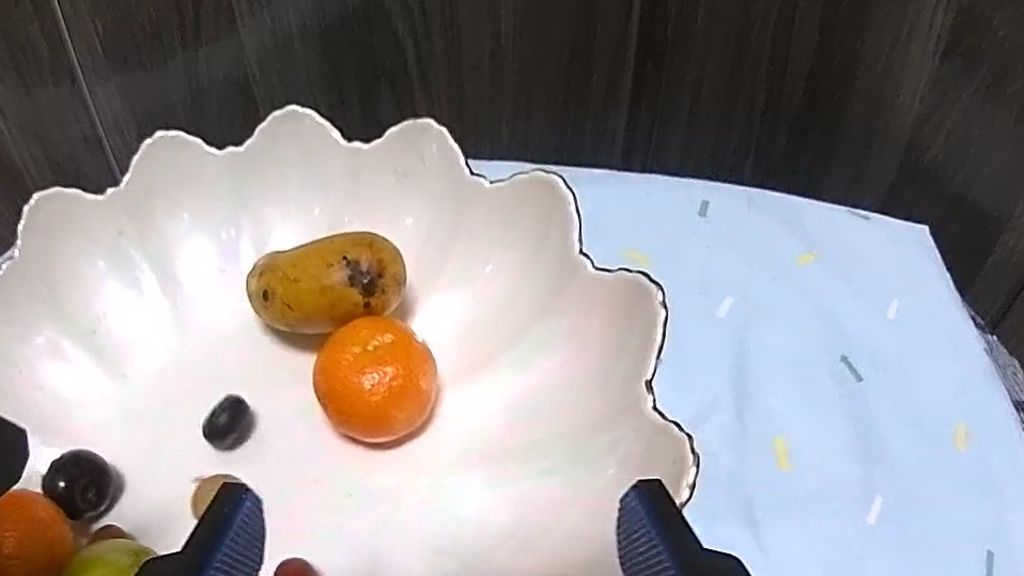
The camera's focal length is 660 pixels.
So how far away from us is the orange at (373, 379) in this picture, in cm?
22.4
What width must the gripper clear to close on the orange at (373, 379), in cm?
4.3
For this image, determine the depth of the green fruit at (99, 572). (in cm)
16.3
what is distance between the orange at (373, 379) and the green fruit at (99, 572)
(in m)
0.111
